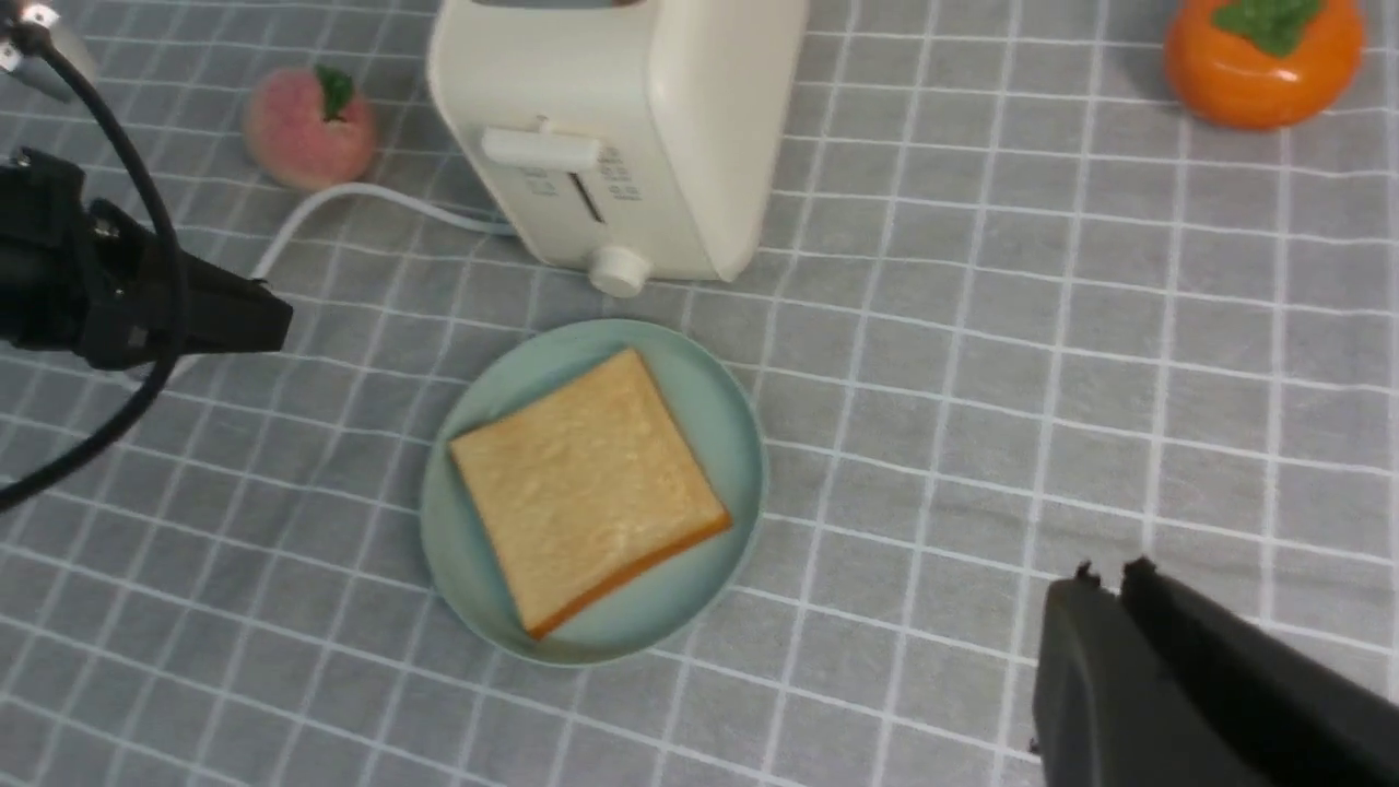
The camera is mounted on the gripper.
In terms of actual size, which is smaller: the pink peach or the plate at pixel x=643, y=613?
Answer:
pink peach
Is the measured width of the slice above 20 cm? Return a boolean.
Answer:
false
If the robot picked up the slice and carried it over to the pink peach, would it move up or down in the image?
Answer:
up
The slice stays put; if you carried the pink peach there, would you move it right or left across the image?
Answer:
right
